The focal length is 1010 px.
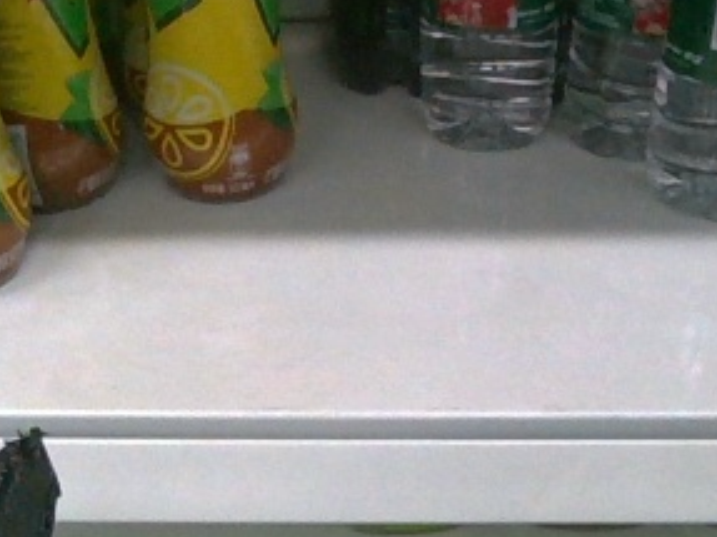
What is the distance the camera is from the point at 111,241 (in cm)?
41.4

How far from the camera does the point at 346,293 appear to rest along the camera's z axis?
0.382 metres

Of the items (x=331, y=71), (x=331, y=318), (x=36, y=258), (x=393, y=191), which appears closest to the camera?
(x=331, y=318)

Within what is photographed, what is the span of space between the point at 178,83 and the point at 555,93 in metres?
0.199

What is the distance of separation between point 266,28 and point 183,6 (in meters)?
0.036

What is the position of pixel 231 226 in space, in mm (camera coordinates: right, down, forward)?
(-54, -18, 425)

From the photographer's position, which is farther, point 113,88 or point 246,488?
point 113,88

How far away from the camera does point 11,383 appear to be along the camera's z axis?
0.334 meters

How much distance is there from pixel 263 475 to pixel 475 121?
223 mm

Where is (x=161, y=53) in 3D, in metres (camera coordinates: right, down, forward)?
(-0.080, -0.087, 0.408)

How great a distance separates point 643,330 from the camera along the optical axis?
36.0 cm

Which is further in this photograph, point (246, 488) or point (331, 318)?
point (331, 318)

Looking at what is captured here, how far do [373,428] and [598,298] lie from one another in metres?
0.109

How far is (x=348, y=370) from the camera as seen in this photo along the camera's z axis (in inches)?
13.43

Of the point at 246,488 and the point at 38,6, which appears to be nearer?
the point at 246,488

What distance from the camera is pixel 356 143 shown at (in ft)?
1.623

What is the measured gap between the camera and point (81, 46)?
0.407m

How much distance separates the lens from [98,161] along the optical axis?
42.9cm

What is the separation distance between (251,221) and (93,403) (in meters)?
0.126

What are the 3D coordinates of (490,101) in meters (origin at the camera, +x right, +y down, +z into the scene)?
(0.062, -0.079, 0.471)

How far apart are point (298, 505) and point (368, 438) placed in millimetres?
32

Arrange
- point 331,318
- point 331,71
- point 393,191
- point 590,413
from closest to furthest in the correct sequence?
point 590,413
point 331,318
point 393,191
point 331,71

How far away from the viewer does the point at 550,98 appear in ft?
1.598
